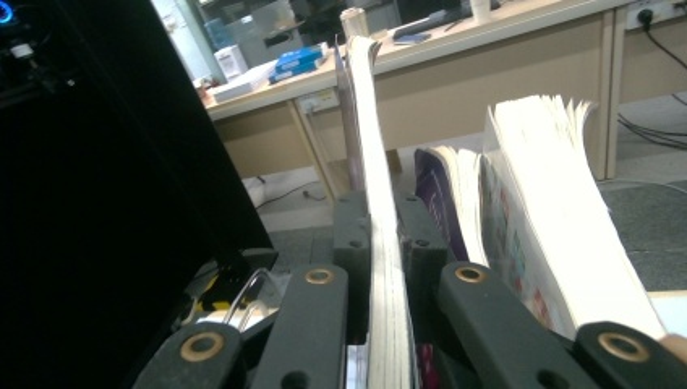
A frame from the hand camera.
In this image, the depth of point <307, 196> is roughly 2.18 m.
Taking depth into account, point <263, 138> and point <183, 234> are 0.57 m apart.
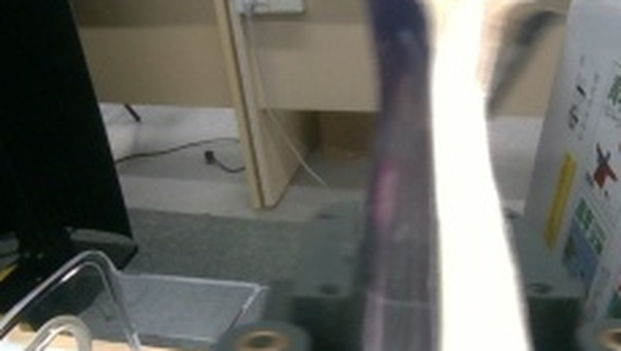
In this image, the depth of point <314, 139> is roughly 1.96 m.
Taking depth into account, point <149, 201> and point <201, 190> are 0.16 m apart.
